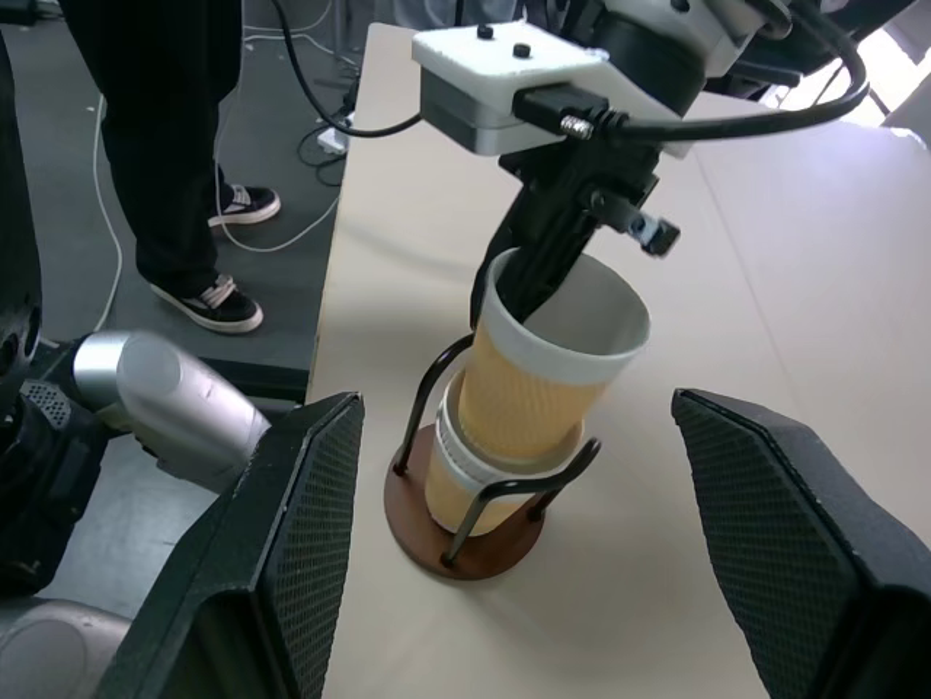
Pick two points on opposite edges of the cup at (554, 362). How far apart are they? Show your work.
Physical size ≈ 9.0 cm
Endpoints: (532, 458), (579, 258)
Size in the image = √((579 − 532)² + (458 − 258)²) = 205 px
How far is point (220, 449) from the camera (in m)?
0.571
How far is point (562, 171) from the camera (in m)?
0.206
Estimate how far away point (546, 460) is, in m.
0.262
